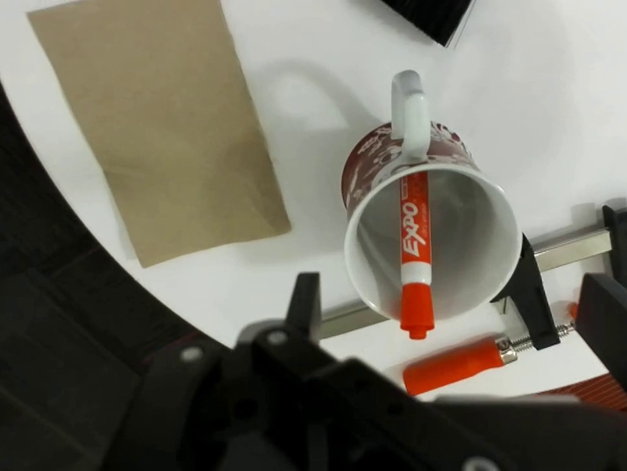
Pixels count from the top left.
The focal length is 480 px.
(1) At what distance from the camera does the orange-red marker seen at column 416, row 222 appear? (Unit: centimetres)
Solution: about 26 centimetres
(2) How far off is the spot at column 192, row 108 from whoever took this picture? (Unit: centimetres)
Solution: about 30 centimetres
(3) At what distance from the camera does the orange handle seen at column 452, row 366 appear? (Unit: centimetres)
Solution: about 38 centimetres
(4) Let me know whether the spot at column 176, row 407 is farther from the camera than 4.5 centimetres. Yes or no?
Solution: yes
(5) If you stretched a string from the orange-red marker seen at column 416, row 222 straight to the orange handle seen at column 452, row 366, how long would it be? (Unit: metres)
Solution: about 0.17 metres
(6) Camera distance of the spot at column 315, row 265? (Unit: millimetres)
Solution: about 353 millimetres
